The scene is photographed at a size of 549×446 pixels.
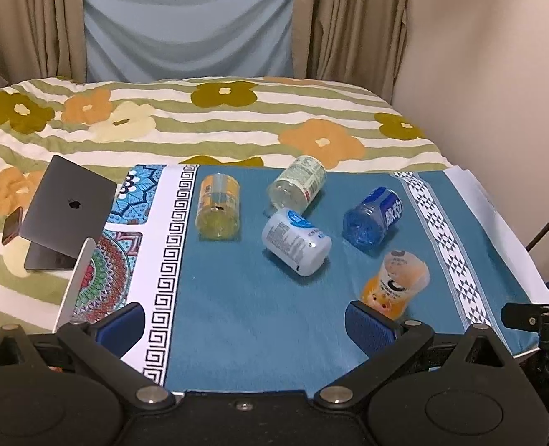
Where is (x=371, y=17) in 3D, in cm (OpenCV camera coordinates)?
(52.8, -106.2, 130.1)

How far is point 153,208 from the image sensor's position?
466 millimetres

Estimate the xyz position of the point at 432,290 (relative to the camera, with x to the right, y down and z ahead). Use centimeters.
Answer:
(23.3, 9.5, 40.6)

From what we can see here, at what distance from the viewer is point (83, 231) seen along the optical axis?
24.22 inches

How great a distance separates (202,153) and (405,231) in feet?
2.112

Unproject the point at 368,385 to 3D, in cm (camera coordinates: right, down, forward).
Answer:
(2.3, 3.7, 6.4)

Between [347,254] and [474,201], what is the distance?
331 mm

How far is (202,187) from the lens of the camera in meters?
0.442

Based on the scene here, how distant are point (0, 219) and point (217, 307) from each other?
77.5 centimetres

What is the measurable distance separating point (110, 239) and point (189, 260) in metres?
0.129

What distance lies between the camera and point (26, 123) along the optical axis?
34.02 inches

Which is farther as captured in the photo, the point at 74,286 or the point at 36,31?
the point at 36,31

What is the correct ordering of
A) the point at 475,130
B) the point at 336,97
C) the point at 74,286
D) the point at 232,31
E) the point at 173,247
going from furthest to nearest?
the point at 232,31 → the point at 336,97 → the point at 475,130 → the point at 173,247 → the point at 74,286

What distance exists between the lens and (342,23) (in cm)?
131.5

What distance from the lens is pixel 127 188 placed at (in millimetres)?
492

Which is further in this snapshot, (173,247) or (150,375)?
(173,247)

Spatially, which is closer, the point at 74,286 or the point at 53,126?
the point at 74,286

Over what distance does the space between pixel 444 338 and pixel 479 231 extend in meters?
0.535

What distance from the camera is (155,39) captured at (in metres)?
1.340

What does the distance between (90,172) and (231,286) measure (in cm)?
60.5

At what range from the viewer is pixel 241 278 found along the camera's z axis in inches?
15.49

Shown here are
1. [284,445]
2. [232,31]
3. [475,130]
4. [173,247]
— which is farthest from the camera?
[232,31]

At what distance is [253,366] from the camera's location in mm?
313
